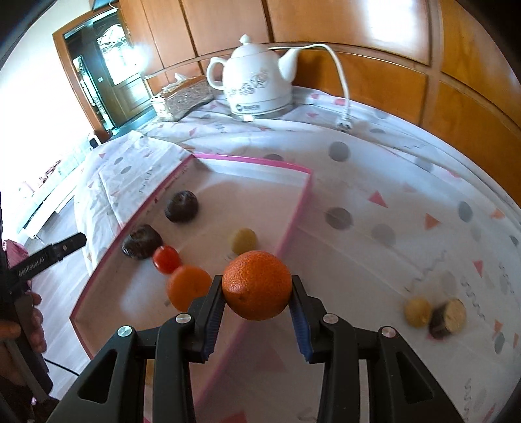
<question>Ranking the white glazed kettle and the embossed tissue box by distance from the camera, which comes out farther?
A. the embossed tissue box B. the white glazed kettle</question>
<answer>A</answer>
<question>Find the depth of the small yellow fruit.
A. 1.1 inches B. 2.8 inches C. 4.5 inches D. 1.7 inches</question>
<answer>C</answer>
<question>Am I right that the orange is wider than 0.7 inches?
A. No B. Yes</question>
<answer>B</answer>
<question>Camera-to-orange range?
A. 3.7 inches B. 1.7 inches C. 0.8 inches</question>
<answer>A</answer>
